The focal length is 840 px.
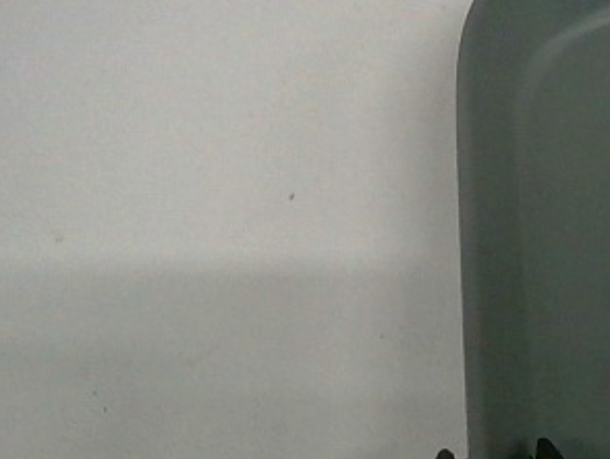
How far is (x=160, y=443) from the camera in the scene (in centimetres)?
12.0

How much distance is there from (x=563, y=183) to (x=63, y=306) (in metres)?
0.08

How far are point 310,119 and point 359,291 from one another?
3.6 centimetres

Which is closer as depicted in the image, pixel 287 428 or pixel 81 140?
pixel 287 428

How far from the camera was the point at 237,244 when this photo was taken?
0.442ft

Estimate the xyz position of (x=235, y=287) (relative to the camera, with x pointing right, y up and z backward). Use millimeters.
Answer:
(-11, -9, -130)

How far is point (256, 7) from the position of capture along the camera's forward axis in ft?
0.53

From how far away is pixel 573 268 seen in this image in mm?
120

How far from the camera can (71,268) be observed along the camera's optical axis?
14.0 cm

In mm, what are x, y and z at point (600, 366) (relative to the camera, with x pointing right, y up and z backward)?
(41, -19, -111)

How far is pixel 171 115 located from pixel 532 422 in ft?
0.28

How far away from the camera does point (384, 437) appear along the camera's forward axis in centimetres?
11.0

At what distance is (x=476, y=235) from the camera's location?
0.373 ft

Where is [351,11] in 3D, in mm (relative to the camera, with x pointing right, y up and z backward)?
(9, 40, -156)

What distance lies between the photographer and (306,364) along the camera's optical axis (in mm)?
120

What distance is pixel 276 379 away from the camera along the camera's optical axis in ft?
0.40

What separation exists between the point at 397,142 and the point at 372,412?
0.05 meters

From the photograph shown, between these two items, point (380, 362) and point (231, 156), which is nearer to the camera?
point (380, 362)
